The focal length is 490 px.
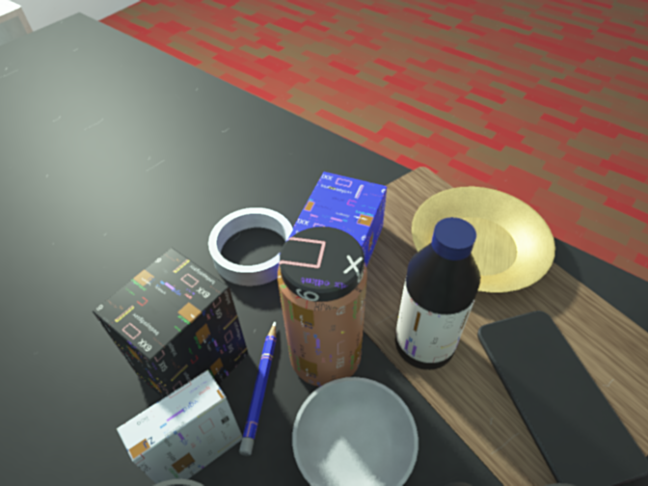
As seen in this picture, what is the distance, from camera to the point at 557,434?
40.5cm

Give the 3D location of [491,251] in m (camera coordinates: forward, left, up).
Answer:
(0.537, -0.184, -0.009)

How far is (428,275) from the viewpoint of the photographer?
0.37 metres

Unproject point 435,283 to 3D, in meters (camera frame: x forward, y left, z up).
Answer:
(0.365, -0.083, -0.030)

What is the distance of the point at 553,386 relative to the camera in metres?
0.43

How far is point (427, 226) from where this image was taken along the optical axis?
0.55 meters

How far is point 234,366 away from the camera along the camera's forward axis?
1.505 ft

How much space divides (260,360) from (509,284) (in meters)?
0.26

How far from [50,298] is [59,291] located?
1.1 centimetres

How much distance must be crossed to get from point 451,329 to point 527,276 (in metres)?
0.15

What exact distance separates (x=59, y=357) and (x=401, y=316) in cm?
32.8

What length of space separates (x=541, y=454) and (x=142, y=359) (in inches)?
12.88

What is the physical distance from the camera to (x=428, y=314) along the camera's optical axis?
38.6cm

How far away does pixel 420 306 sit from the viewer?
1.260ft

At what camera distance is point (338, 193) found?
517 mm

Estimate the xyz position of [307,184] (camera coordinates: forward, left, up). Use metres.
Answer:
(0.621, 0.021, 0.074)

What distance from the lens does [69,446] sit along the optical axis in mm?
417
